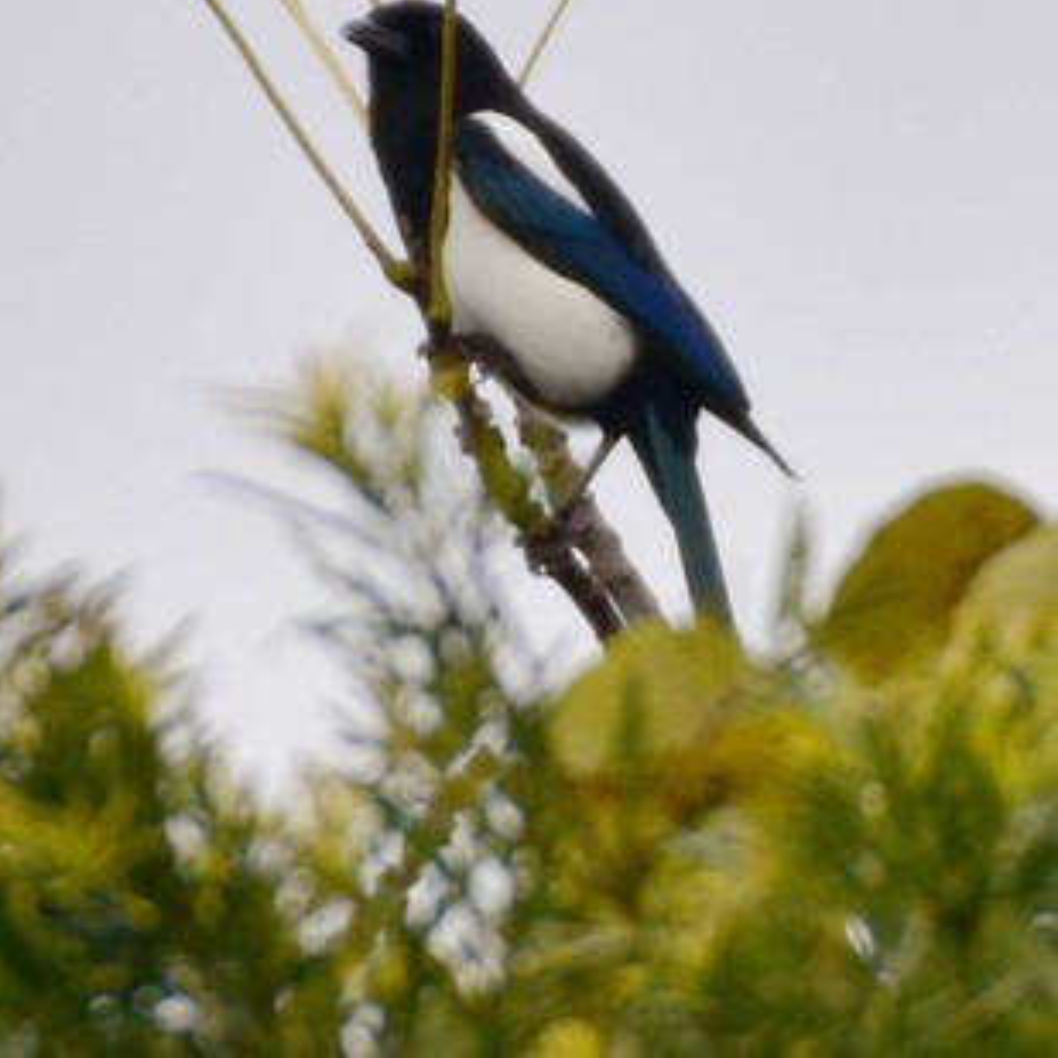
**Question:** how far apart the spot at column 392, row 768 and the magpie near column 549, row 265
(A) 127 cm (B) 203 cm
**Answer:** (A) 127 cm

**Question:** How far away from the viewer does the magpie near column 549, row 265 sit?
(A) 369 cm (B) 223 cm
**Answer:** (B) 223 cm

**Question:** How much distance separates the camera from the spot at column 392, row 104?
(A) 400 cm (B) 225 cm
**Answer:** (B) 225 cm

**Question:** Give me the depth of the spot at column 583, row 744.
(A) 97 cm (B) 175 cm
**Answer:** (A) 97 cm

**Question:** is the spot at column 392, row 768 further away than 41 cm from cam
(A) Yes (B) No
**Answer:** (A) Yes

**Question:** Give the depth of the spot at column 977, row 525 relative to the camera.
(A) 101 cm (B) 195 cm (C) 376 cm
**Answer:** (A) 101 cm

